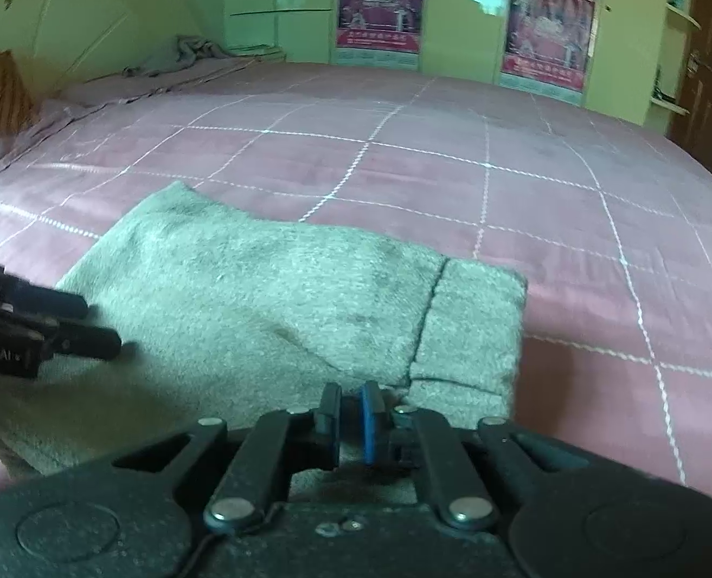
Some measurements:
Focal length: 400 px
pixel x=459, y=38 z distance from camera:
144.4 cm
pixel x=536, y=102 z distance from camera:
88.0 cm
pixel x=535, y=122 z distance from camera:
67.3 cm
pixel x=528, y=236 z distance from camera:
33.3 cm
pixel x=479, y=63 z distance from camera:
148.4 cm
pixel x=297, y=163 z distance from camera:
44.0 cm
